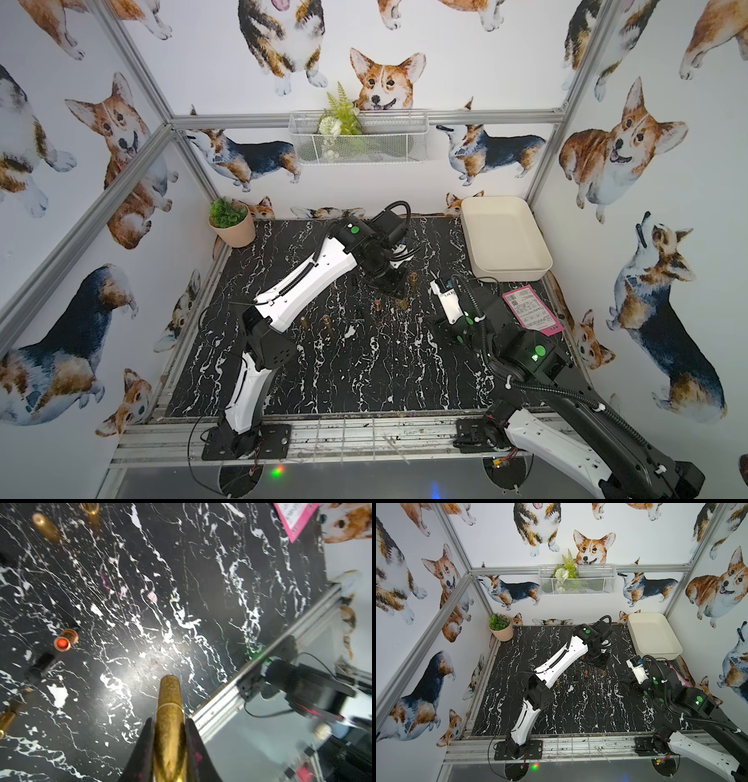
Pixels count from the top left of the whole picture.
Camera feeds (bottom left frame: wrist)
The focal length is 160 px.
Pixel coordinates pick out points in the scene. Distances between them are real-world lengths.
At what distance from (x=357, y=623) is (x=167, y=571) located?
0.578m

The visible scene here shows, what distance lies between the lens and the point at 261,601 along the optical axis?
367 millimetres

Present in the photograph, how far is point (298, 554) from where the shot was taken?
0.377 metres

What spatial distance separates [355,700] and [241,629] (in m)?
0.212

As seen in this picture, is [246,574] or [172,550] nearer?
[172,550]

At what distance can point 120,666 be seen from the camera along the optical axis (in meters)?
0.269

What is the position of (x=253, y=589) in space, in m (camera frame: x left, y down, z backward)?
(-0.144, -0.107, -0.349)

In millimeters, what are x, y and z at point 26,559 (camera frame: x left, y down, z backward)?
(207, -100, -182)

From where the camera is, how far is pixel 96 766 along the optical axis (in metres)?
0.299

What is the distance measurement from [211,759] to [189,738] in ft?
1.435

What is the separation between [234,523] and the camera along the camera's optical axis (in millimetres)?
290

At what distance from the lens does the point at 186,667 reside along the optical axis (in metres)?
0.327

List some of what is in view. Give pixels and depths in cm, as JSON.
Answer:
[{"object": "gold lipstick", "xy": [170, 720], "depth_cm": 9.7}]

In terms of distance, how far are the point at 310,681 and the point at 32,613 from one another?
1.521ft

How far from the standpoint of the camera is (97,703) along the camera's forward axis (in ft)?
0.880

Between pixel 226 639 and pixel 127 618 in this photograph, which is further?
pixel 226 639

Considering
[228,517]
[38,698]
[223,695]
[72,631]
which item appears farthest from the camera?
[223,695]

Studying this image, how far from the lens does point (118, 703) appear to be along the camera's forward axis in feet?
0.935
